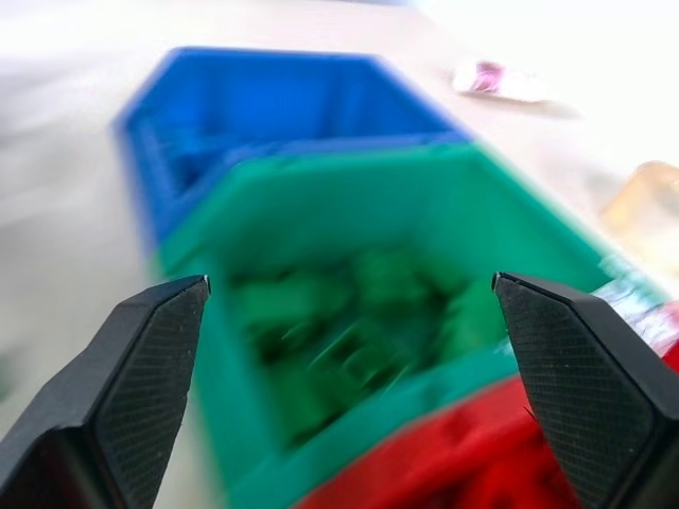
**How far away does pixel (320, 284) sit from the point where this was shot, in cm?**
20.7 cm

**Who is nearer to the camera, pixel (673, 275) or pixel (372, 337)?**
pixel (372, 337)

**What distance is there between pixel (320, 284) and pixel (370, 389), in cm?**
5.5 cm

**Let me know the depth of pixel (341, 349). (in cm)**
19.4 cm

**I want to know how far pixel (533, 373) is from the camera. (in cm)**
8.5 cm

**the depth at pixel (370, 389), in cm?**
18.4 cm

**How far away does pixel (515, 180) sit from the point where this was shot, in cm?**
21.9 cm

